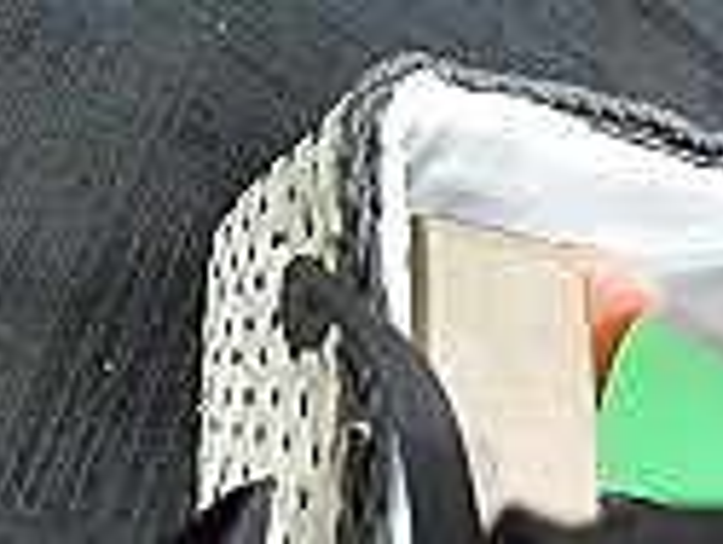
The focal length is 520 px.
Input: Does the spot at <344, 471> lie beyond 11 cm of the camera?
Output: yep
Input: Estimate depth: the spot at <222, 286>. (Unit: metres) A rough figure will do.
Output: 0.26 m
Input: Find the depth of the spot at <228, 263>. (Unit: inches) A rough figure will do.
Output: 10 in
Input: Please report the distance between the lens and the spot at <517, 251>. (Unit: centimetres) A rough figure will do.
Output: 20 cm
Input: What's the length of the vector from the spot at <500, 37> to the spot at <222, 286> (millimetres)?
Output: 355 mm
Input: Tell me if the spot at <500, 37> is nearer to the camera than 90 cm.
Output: yep
